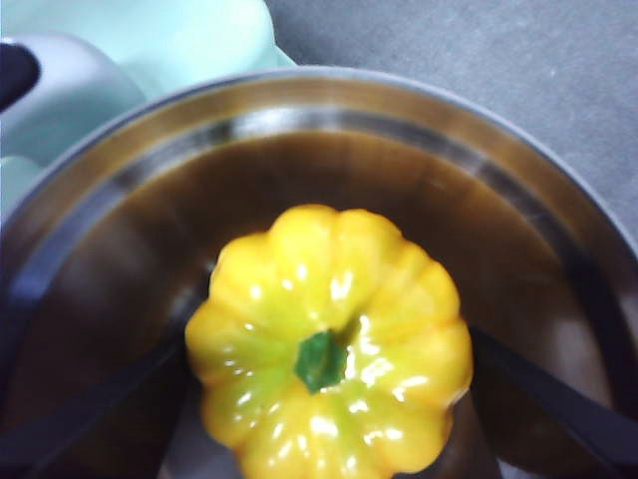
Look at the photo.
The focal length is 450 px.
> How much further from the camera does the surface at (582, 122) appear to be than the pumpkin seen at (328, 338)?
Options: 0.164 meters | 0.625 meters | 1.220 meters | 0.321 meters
0.164 meters
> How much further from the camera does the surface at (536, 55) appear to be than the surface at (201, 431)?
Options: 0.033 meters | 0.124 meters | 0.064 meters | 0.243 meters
0.124 meters
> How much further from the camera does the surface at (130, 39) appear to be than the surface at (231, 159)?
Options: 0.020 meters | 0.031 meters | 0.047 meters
0.047 meters
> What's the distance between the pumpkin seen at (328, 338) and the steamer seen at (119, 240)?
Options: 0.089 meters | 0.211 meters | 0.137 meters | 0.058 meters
0.058 meters
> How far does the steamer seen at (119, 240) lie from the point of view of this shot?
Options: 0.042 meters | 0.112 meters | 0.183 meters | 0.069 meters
0.112 meters
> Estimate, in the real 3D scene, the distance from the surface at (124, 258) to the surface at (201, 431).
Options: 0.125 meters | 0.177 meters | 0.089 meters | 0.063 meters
0.063 meters
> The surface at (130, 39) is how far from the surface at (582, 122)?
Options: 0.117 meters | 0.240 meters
0.240 meters
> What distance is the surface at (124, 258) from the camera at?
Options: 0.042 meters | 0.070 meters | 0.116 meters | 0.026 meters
0.116 meters
